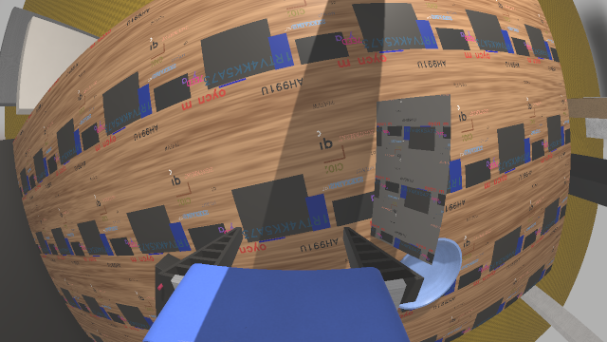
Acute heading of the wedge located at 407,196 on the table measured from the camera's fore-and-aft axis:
1 deg
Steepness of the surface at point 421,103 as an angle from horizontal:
62 deg
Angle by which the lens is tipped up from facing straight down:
9 deg
